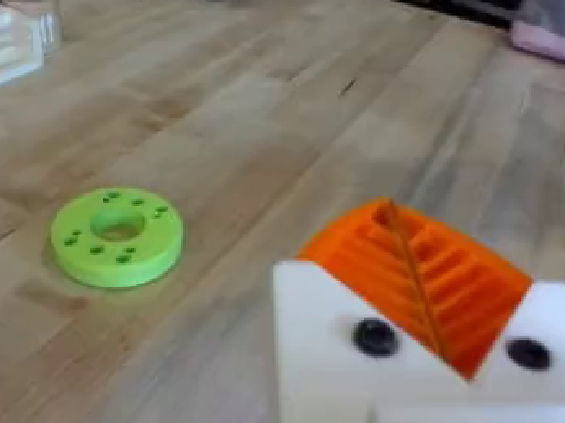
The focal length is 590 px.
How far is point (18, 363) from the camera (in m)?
0.334
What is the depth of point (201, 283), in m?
0.398
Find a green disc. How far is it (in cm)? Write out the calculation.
Pixel: (118, 231)
Endpoints: (49, 238), (182, 238)
Span in the image = 182 - 49 = 133 px
True span ≈ 8.7 cm
Distance = focal length * true span / span in the image = 590 * 8.7 / 133 = 38.6 cm
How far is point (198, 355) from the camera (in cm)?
35.0
